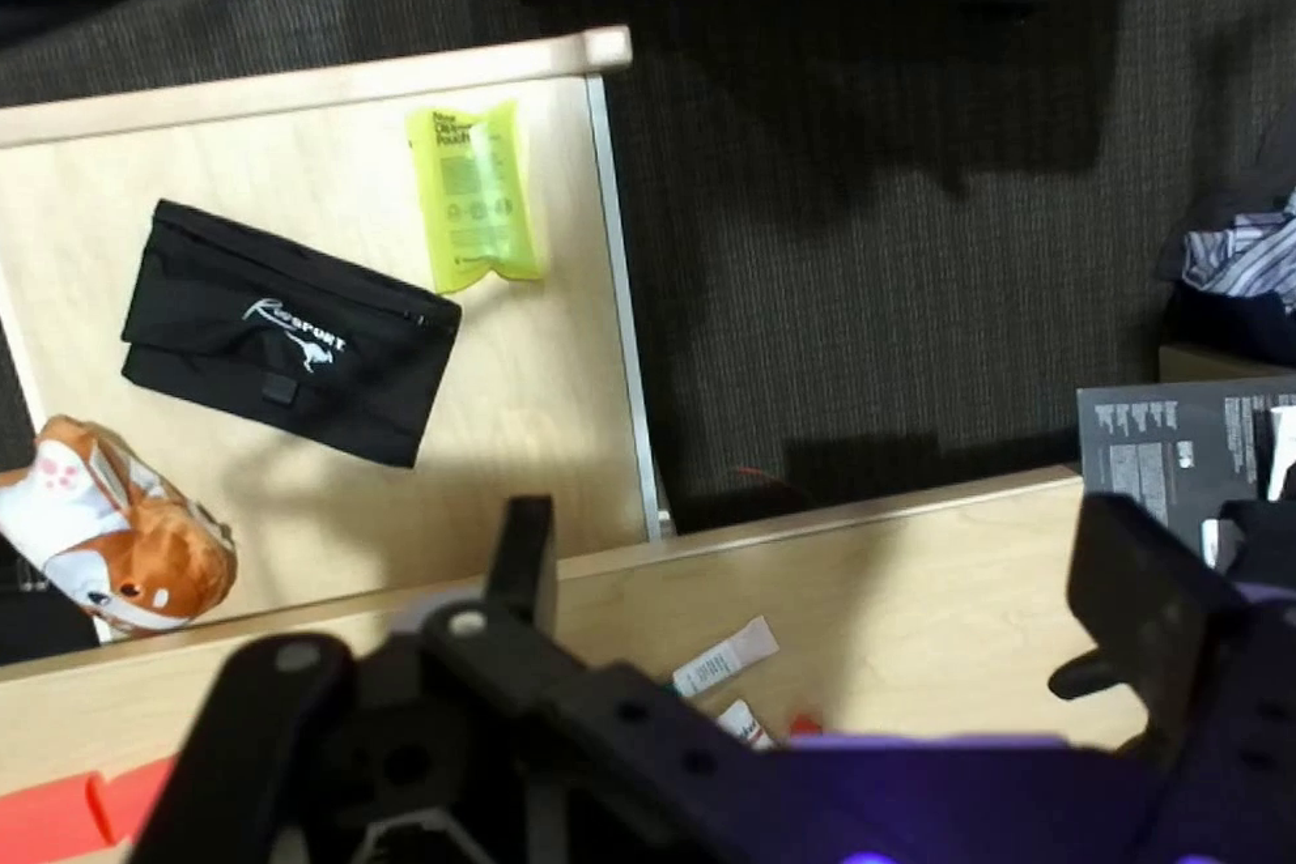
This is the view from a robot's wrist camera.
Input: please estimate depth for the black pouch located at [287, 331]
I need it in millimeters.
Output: 527 mm.
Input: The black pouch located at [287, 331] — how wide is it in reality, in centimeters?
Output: It measures about 10.2 cm.
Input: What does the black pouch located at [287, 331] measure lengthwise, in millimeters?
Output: Estimated 168 mm.
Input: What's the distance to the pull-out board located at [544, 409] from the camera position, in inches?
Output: It's roughly 22.3 in from the lens.
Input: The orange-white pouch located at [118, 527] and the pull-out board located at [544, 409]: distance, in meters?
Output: The distance is about 0.241 m.
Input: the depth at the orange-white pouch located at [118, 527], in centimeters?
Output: 52.4 cm or so.
